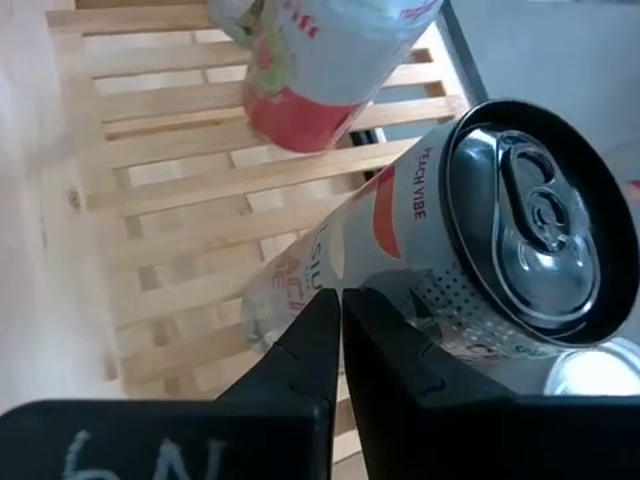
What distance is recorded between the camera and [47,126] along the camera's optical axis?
36.8 centimetres

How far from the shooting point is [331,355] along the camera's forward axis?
7.1 centimetres

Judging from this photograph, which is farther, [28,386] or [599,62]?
[599,62]

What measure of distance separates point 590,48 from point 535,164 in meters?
2.448

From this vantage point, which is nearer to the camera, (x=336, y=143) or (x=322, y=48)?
(x=322, y=48)

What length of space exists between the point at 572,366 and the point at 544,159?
0.064 metres

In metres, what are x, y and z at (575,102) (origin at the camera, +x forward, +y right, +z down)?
(1.904, 1.114, -0.603)

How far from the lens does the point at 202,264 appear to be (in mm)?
219

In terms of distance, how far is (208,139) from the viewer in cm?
23.5

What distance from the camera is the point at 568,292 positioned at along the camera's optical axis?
0.096m

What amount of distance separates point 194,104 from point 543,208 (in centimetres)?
19.7

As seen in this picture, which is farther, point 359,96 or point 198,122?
point 198,122

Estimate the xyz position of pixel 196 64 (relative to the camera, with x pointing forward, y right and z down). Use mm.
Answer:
(245, -71, -101)

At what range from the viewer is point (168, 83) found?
0.238 metres

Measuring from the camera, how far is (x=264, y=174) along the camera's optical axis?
0.789 feet

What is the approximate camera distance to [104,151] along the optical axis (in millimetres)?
216

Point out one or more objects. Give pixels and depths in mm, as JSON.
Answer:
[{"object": "tall peach-labelled can", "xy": [468, 254], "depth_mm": 84}]

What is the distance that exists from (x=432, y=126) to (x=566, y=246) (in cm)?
21.7
